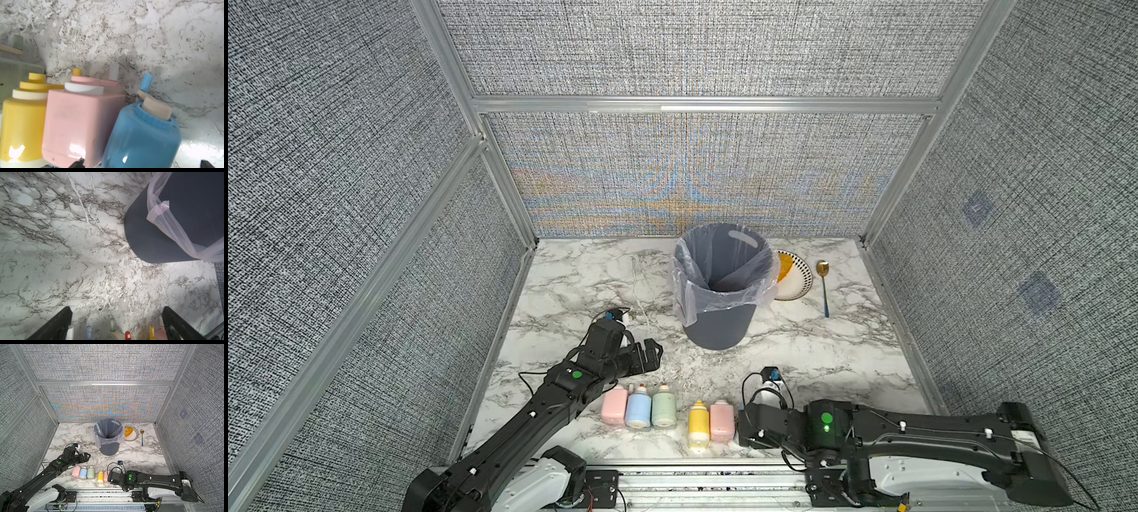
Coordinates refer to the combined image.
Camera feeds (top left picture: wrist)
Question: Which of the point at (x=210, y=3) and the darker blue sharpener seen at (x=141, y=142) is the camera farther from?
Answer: the point at (x=210, y=3)

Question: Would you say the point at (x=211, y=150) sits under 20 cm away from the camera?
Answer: yes

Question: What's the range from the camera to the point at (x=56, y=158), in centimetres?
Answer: 13.0 cm

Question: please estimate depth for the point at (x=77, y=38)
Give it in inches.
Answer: 8.7 in

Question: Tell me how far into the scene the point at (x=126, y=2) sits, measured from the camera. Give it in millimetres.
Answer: 192 mm

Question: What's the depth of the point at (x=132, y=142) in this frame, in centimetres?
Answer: 10.1 cm

